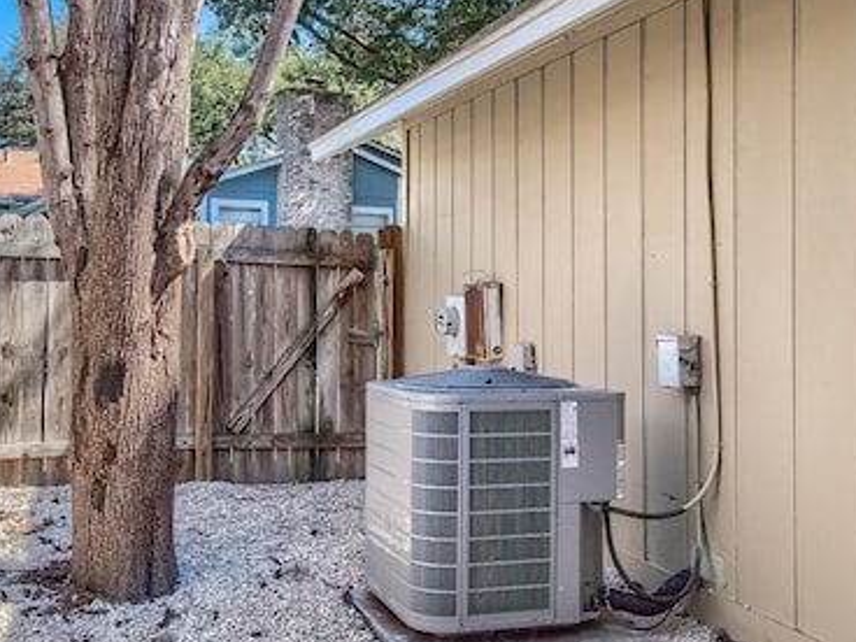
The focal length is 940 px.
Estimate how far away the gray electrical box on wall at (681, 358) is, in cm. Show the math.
Edges: (679, 333), (679, 390)
True span: about 17.9 cm
Span in pixels = 390 - 333 = 57 px
Depth = focal length * true span / span in pixels = 940 * 17.9 / 57 = 295.2 cm
